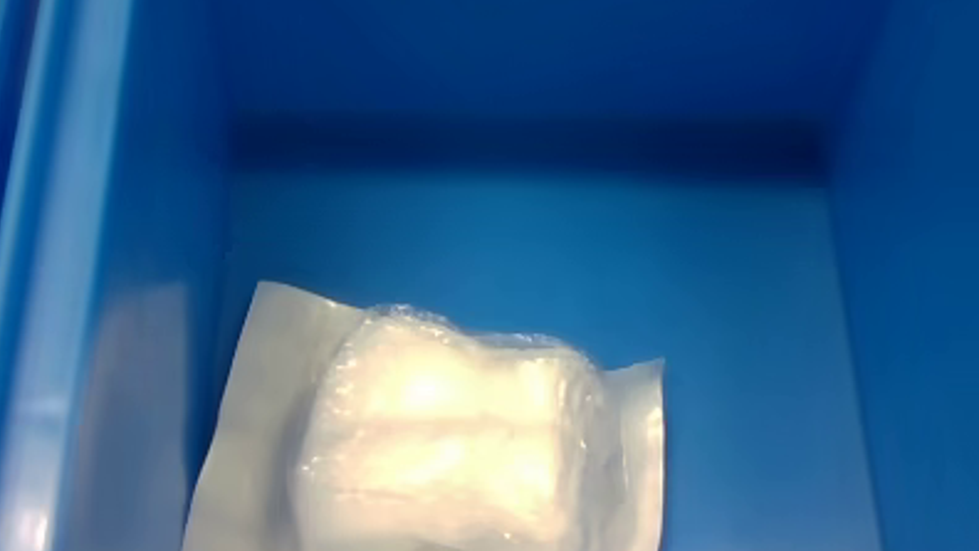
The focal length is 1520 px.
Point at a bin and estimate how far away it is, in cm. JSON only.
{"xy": [972, 218], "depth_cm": 25.3}
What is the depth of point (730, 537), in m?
0.29
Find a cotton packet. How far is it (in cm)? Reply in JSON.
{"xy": [438, 468], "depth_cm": 26.6}
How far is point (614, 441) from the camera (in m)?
0.29
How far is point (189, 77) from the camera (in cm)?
26.6
